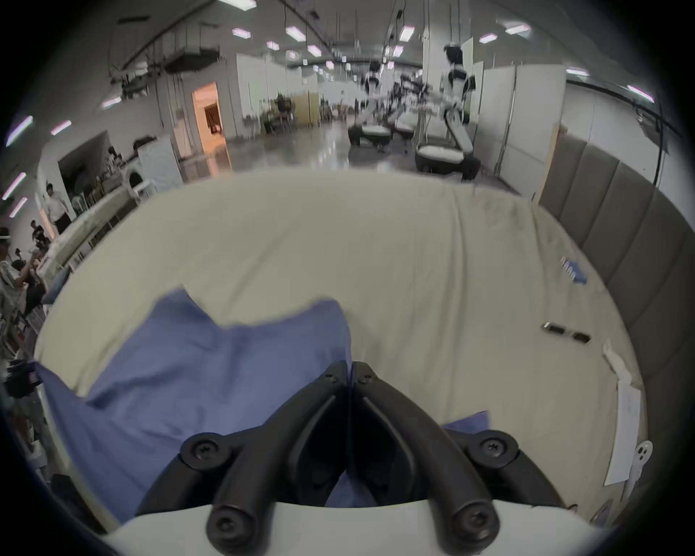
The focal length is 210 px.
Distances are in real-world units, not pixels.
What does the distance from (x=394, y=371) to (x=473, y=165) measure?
230.0 cm

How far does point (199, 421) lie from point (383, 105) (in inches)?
157.80

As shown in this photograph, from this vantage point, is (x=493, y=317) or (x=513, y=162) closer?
(x=493, y=317)

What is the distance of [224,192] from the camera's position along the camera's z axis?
575mm

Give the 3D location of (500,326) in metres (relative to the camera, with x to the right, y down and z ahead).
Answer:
(0.211, 0.066, 0.228)

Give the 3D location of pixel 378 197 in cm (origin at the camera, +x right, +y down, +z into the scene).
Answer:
(7.8, -20.5, 49.0)

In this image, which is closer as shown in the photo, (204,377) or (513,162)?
(204,377)

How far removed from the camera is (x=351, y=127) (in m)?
2.87

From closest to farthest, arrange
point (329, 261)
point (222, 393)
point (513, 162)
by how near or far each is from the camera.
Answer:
point (222, 393), point (329, 261), point (513, 162)

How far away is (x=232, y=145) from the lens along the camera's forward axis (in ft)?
15.73

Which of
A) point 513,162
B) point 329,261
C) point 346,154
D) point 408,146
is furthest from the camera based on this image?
point 408,146

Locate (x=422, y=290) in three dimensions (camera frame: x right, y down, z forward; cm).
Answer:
(10.5, 1.7, 27.6)

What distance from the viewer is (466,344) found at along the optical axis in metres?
0.22

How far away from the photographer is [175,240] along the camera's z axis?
385 mm

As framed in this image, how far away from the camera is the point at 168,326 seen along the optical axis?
18.6 centimetres

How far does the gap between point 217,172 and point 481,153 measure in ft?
14.41

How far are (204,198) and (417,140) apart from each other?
435.0 cm

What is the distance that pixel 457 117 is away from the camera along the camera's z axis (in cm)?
145.6

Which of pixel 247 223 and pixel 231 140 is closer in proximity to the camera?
pixel 247 223

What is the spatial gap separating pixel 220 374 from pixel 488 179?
10.649 feet

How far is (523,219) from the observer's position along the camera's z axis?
0.46m

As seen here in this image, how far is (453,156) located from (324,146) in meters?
2.46

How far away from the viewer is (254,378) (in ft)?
0.53
